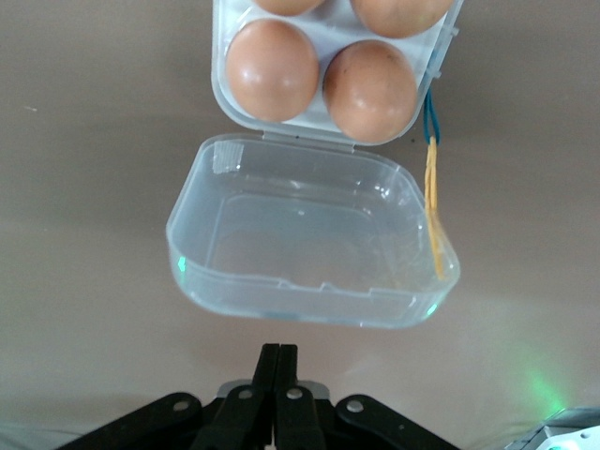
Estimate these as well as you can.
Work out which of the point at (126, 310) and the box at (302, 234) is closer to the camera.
box at (302, 234)
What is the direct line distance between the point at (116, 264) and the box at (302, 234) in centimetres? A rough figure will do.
16
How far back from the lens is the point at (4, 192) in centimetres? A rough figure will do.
24
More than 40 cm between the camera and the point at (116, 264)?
No
